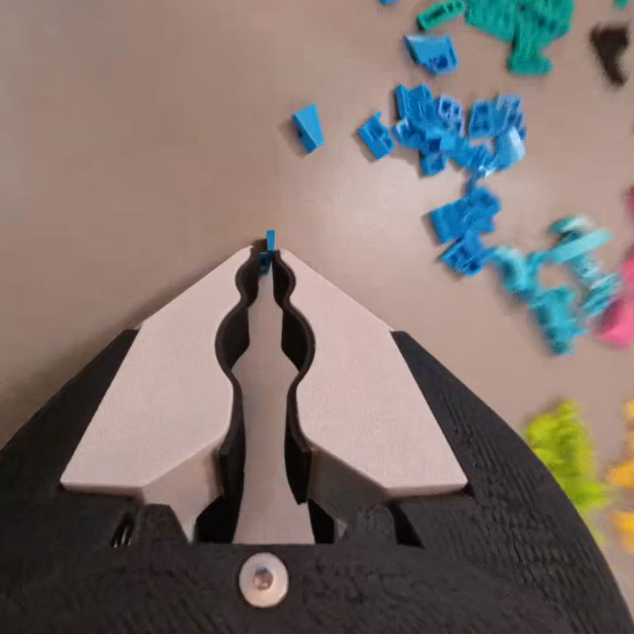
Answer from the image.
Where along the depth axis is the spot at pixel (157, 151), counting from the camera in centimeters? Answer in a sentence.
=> It's about 13.9 cm away.
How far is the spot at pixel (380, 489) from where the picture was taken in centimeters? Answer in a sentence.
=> That's 6.8 cm.
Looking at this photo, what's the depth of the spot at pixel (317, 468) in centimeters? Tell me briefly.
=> Around 7.3 cm.
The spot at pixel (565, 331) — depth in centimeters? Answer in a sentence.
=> I'd estimate 22.8 cm.
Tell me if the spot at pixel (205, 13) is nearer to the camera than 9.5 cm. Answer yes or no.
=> no
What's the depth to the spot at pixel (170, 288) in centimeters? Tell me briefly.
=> Close to 13.9 cm.
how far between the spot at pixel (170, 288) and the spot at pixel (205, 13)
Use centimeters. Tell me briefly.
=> approx 11.0 cm
